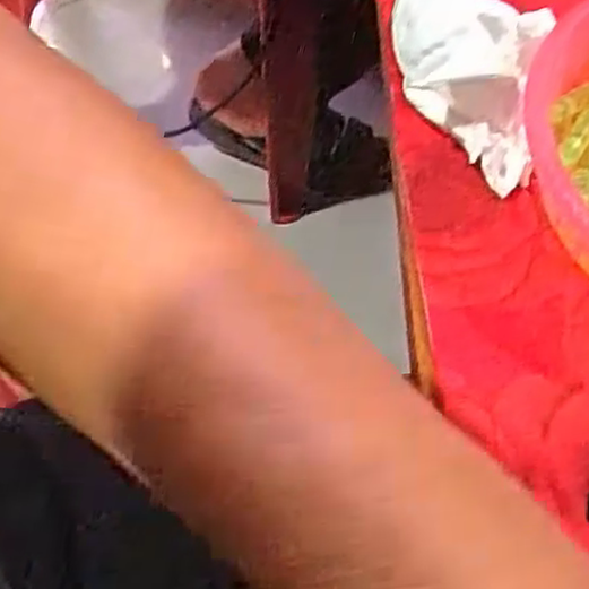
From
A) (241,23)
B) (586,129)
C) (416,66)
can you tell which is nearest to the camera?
(416,66)

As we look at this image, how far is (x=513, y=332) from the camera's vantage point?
0.331 m

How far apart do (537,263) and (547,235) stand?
0.014 m

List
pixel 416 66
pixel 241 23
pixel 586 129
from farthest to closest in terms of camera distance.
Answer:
pixel 241 23
pixel 586 129
pixel 416 66

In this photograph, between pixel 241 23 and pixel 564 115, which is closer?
pixel 564 115

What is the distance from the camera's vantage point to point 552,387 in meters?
0.322

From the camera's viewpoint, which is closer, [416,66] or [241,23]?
[416,66]

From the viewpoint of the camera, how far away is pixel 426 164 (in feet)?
1.189

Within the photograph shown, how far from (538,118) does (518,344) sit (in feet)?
0.324

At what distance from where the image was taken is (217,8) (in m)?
0.821

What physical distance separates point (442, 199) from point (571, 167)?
5.3 cm

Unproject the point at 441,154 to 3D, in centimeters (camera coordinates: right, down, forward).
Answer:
(6.4, -6.1, 36.3)

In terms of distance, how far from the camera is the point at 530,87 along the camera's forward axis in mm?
351

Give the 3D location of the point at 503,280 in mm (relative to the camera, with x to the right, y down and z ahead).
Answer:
(84, -6, 339)

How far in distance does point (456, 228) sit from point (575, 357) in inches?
2.78

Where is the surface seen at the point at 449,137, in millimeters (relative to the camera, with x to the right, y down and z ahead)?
(67, -68, 362)

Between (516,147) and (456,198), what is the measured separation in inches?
1.36

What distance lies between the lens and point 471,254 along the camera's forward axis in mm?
345

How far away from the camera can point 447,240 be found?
347mm

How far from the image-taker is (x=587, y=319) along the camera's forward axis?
1.082 ft

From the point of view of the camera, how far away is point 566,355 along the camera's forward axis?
0.326 m

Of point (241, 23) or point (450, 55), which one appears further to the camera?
point (241, 23)
